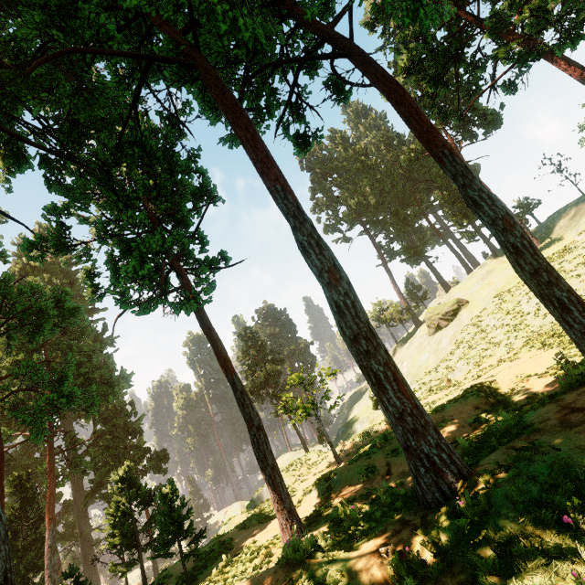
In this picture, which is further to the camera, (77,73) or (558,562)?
(77,73)

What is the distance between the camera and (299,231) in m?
7.43

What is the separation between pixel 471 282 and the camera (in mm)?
44250

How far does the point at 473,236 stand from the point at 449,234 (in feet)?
95.5

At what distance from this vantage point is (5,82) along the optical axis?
33.8ft

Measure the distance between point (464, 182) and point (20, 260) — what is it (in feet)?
226

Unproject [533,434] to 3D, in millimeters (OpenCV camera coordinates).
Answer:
(4928, 2908, 5984)

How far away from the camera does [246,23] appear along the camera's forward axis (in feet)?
22.4

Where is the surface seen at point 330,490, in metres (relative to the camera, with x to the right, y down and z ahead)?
(1.59, 8.28, 12.24)

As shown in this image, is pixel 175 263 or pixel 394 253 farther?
pixel 394 253

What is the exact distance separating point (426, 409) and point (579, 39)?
1992 cm

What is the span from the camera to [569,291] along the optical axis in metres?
6.03

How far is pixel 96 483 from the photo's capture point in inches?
1512

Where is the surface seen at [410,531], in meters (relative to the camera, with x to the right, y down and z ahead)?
(2.09, 4.22, 5.16)

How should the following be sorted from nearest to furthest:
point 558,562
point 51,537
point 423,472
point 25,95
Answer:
point 558,562, point 423,472, point 25,95, point 51,537

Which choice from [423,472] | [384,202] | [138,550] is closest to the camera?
[423,472]

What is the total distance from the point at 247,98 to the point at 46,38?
6.68m

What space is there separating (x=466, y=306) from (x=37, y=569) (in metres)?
52.9

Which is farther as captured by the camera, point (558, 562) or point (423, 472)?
point (423, 472)

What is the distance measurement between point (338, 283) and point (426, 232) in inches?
2876

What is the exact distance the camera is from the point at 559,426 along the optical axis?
5.77m

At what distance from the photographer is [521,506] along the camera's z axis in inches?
171

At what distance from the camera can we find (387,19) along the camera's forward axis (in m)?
22.4
